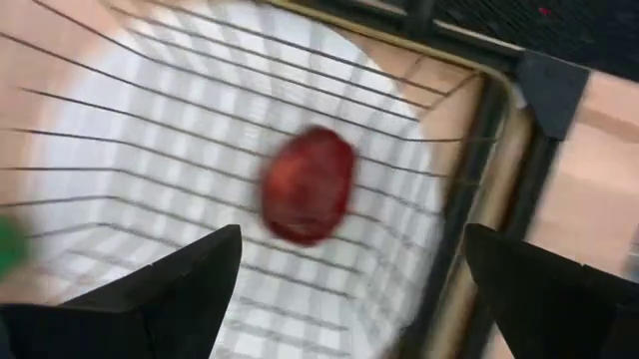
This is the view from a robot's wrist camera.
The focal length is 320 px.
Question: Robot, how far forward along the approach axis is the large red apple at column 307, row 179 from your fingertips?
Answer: Around 103 millimetres forward.

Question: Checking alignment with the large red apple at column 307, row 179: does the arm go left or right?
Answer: That's left.

